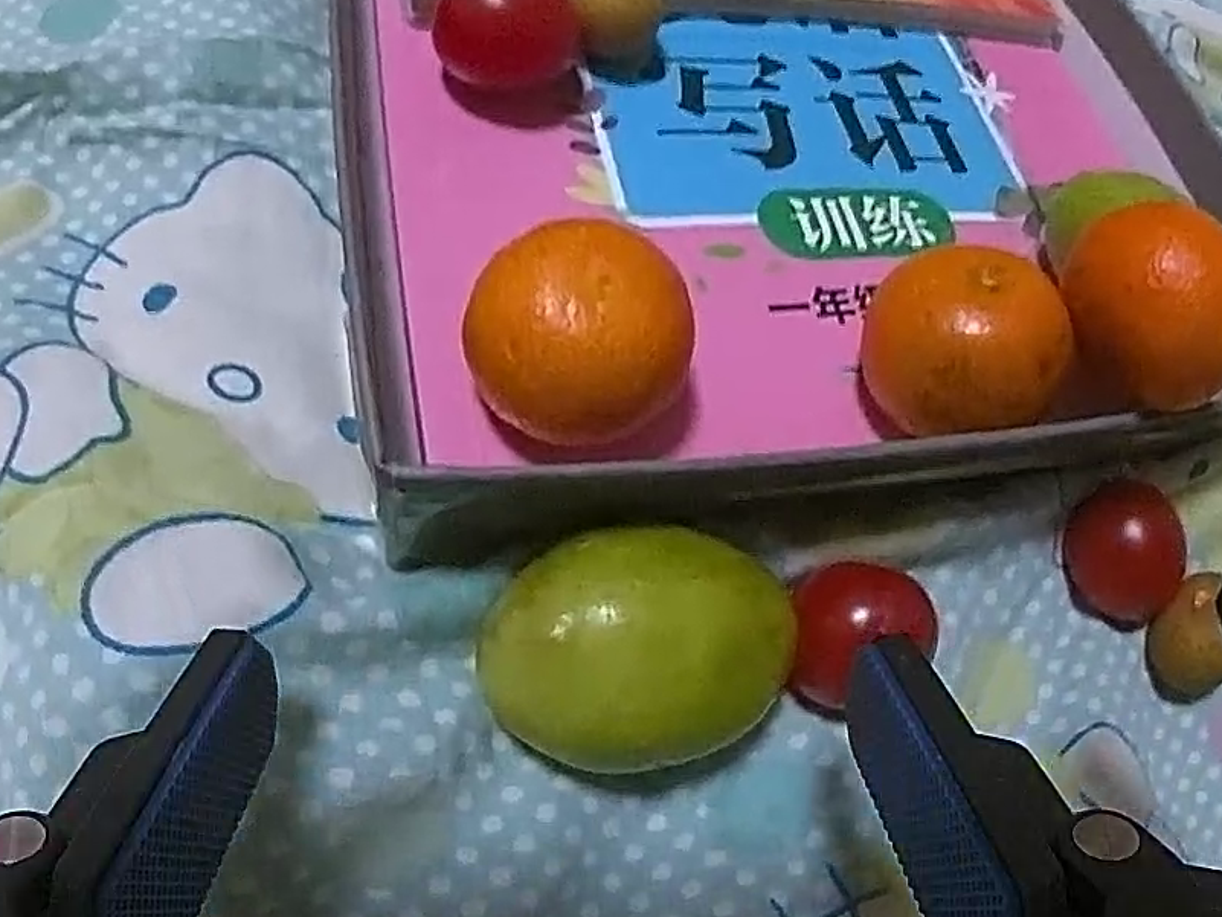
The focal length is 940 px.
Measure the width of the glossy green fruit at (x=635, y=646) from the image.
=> Approx. 0.049 m
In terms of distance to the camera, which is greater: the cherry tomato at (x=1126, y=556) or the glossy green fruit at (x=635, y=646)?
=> The cherry tomato
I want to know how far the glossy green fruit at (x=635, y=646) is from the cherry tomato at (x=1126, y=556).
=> Approx. 0.116 m
